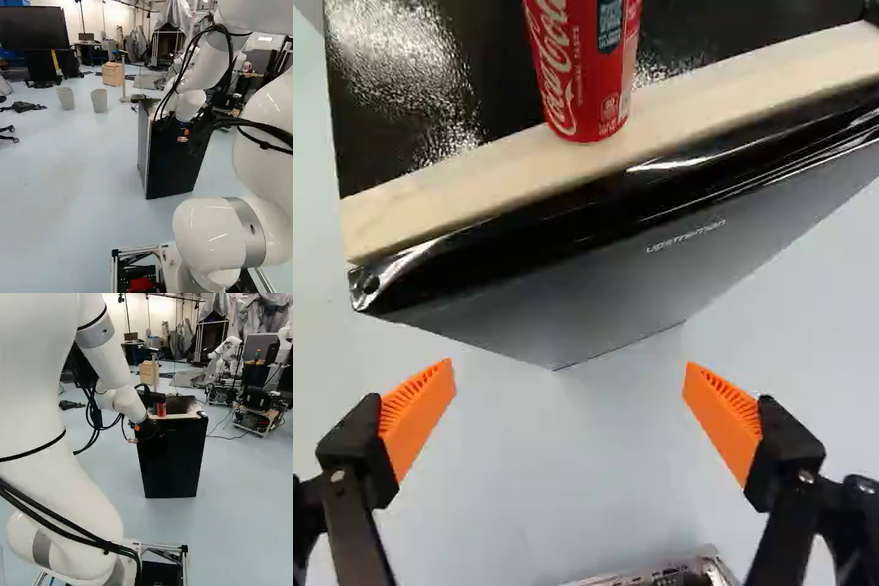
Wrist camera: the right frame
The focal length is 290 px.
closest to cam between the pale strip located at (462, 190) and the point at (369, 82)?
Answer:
The pale strip located at (462, 190) is closer.
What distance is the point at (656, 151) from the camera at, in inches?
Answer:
Looks like 7.9 in.
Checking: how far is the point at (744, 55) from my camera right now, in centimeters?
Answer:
About 21.8 cm.
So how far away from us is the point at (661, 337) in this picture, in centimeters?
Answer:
Depth: 94.3 cm.
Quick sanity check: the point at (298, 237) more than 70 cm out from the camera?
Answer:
Yep
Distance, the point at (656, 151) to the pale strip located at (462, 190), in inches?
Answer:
5.3 in
